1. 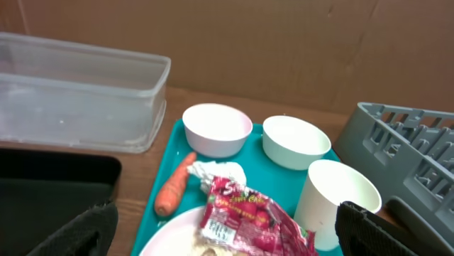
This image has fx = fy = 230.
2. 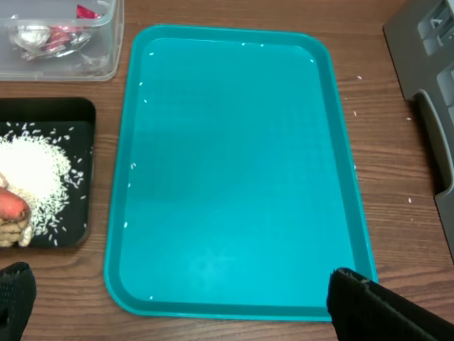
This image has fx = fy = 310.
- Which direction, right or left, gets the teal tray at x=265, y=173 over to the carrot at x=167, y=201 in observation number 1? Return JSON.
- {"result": "left"}
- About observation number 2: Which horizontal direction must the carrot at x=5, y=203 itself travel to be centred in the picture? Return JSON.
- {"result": "right"}
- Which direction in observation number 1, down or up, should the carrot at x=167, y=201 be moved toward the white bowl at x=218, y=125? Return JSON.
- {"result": "up"}
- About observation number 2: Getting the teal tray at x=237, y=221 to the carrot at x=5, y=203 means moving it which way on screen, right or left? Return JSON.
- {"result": "left"}
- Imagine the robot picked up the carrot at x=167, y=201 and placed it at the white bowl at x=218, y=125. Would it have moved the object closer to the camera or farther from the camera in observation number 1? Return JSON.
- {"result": "farther"}
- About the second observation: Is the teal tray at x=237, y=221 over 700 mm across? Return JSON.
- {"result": false}
